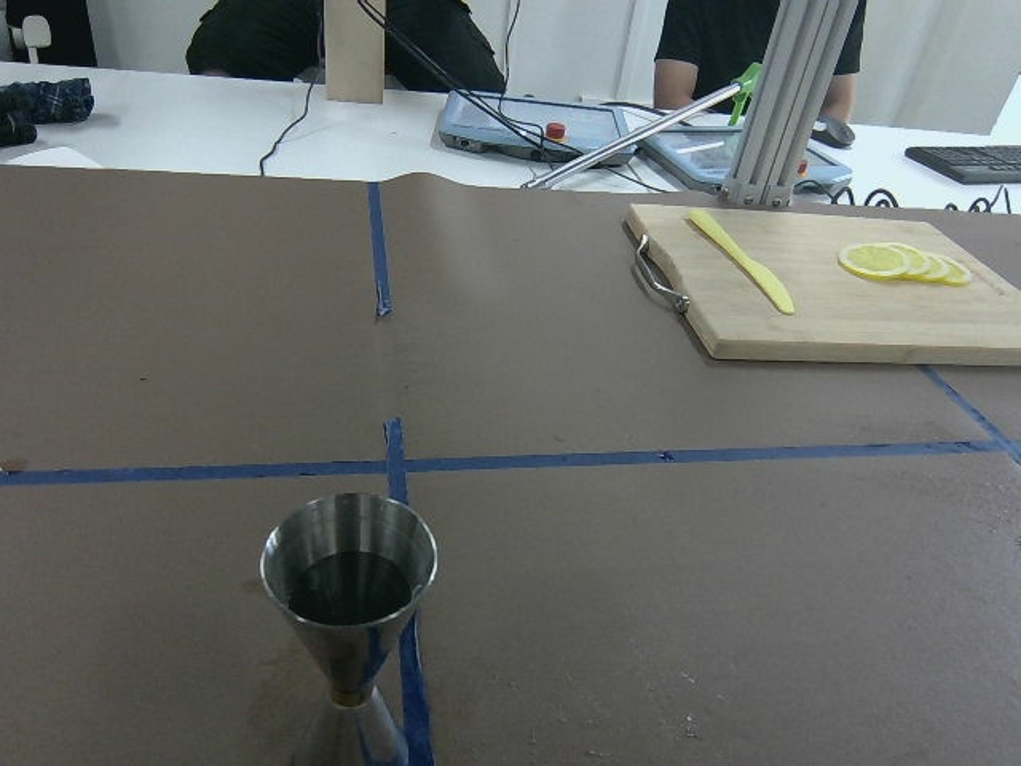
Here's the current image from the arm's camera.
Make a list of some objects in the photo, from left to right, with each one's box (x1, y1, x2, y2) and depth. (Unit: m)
metal jigger: [260, 495, 437, 766], 0.228 m
wooden cutting board: [627, 204, 1021, 365], 0.571 m
yellow plastic knife: [689, 209, 794, 314], 0.585 m
lemon slice: [838, 243, 908, 281], 0.647 m
lemon slice: [885, 243, 932, 279], 0.648 m
black keyboard: [905, 145, 1021, 184], 1.332 m
lemon slice: [930, 254, 972, 286], 0.655 m

